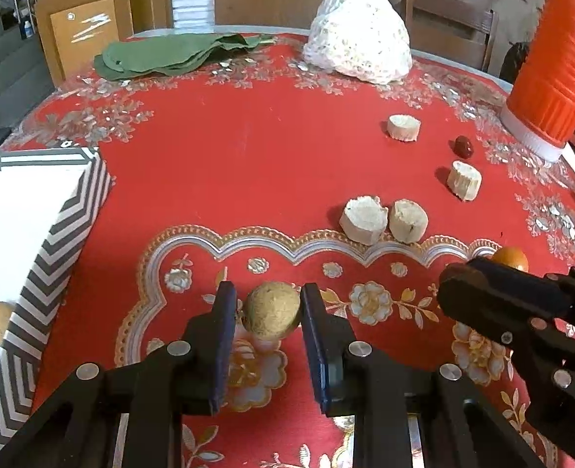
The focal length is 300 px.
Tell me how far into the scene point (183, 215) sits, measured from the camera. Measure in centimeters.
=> Point (183, 215) sits about 19.7 centimeters away.
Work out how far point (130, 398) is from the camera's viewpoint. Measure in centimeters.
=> It's 6.3 centimeters away.
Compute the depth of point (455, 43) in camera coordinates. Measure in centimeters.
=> The depth is 76.3 centimeters.
